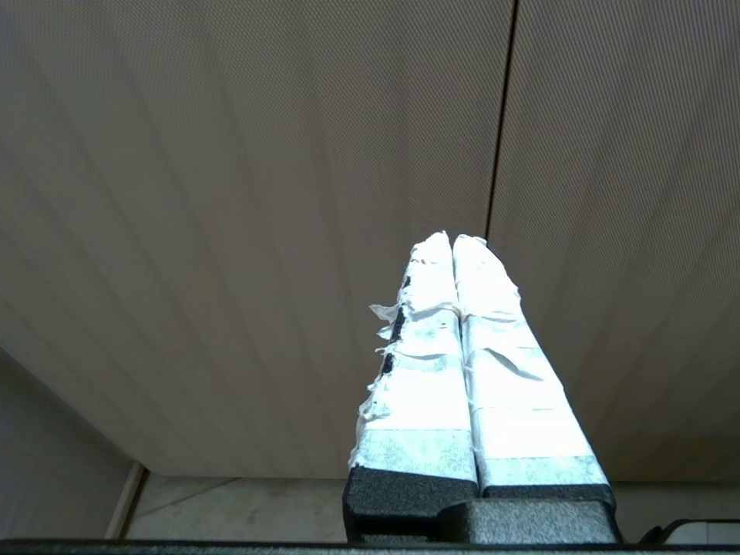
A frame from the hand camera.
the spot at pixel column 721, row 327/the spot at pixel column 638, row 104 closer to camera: The spot at pixel column 638, row 104
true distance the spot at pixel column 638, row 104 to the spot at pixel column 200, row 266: 318 mm
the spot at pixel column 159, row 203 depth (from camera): 351 mm
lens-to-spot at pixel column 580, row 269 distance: 363 mm
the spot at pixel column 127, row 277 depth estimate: 410 mm
